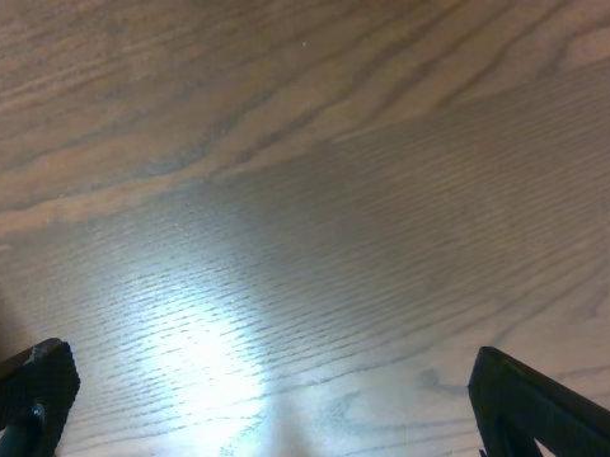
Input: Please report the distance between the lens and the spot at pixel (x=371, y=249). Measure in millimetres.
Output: Roughly 281 millimetres.
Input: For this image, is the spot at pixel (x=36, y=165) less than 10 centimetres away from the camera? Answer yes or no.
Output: no
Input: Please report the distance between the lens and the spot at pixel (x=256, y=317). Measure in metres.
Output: It's roughly 0.283 metres from the lens.
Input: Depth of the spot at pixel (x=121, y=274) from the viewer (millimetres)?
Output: That's 260 millimetres.
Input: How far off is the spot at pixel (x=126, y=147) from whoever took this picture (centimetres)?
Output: It's 24.0 centimetres away.
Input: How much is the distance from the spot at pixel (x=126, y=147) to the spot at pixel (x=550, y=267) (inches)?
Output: Estimated: 11.7 inches.
